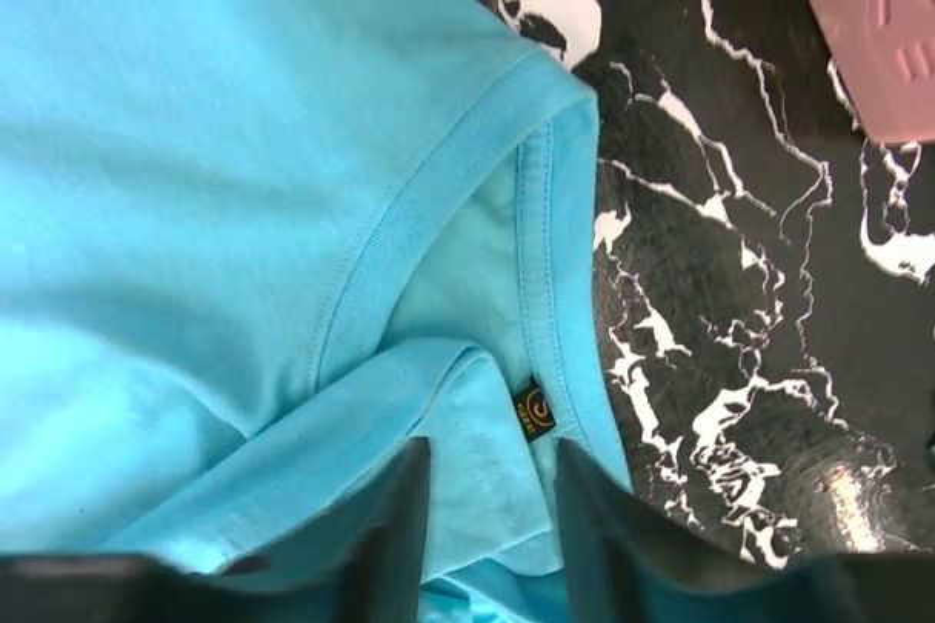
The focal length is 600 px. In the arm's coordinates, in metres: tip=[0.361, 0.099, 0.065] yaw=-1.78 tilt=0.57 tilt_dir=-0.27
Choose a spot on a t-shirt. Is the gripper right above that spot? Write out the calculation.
T-shirt: pixel (296, 223)
Going straight down, the gripper lands at: (486, 396)
Gap right in the image ≈ -0.055 m
Gap up in the image ≈ 0.054 m
Image right, in the arm's axes = (cos(yaw), sin(yaw)) = (cos(-1.78), sin(-1.78)) = (-0.208, -0.978)
Image up, in the arm's axes = (-sin(yaw), cos(yaw)) = (0.978, -0.208)
Move = gap right · image right + gap up · image up = -0.055 · (-0.208, -0.978) + 0.054 · (0.978, -0.208) = (0.064, 0.043) m
Goal = tip + move = (0.361, 0.099) + (0.064, 0.043) = (0.425, 0.142) m
Length of the move = √(0.064² + 0.043²) = 0.077 m
Lined up (within 0.02 m)? 0.077 ≥ 0.02, so no
